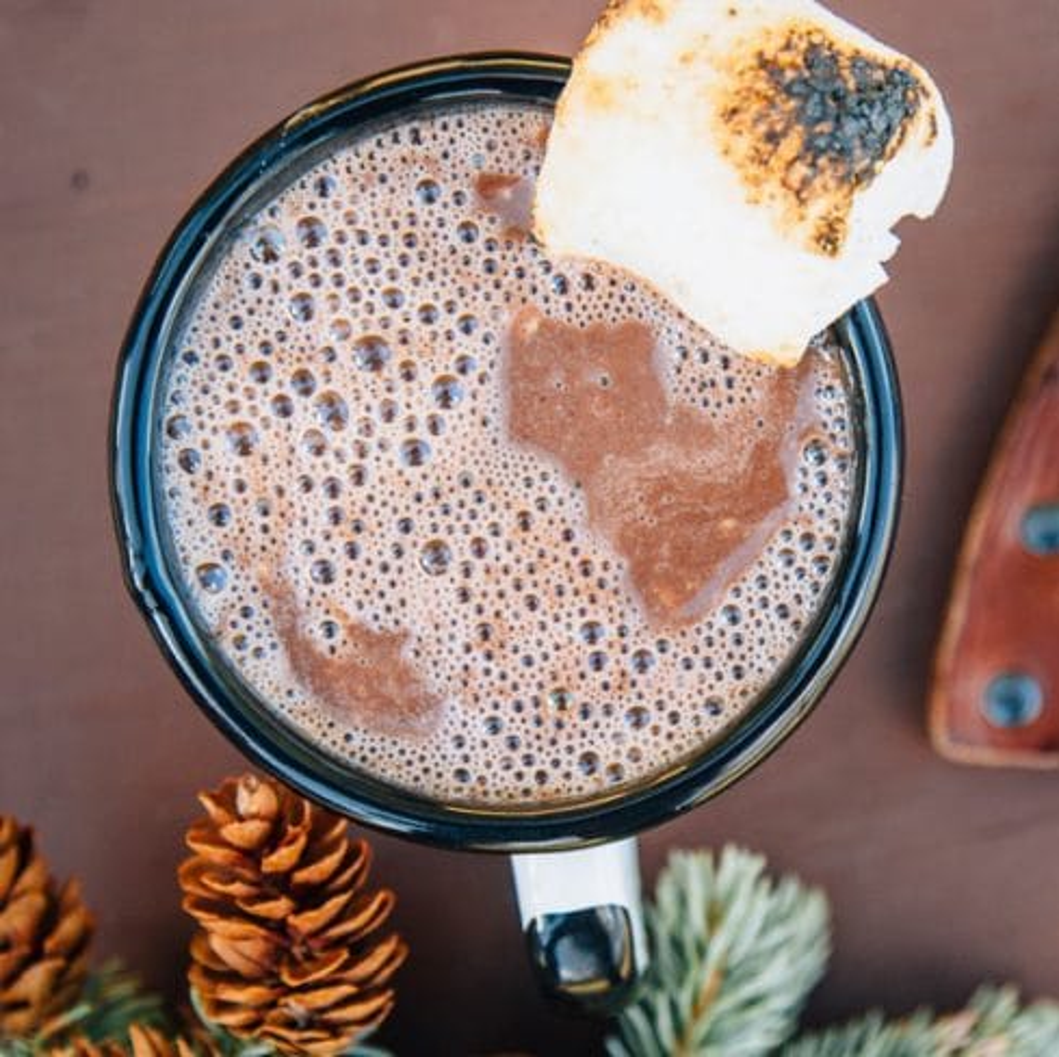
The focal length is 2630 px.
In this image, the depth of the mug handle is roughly 0.292m.
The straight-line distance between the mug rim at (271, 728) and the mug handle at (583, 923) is 0.041m.
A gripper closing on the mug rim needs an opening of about 0.085m.
